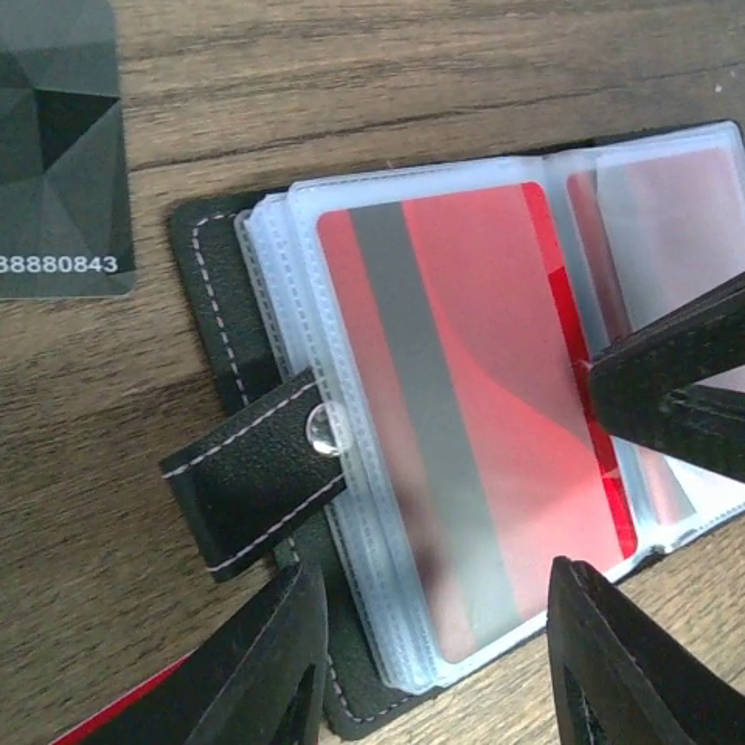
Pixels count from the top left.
Q1. If a gripper meant to grasp the rightmost of the thin black card at pixel (x=30, y=174) or the red VIP card at pixel (x=457, y=306) in the image slipped onto the other one, which did it end up grasping?
A1. The thin black card.

Q2. From the wrist camera's view, on which side of the gripper, left or right, could another object sit without sharing the thin black card at pixel (x=30, y=174)'s side?
A2. Right.

Q3. Suppose a haze effect is added that grows stronger toward the bottom of the picture; which of the thin black card at pixel (x=30, y=174) or the red VIP card at pixel (x=457, y=306) looks hazier?
A3. The red VIP card.

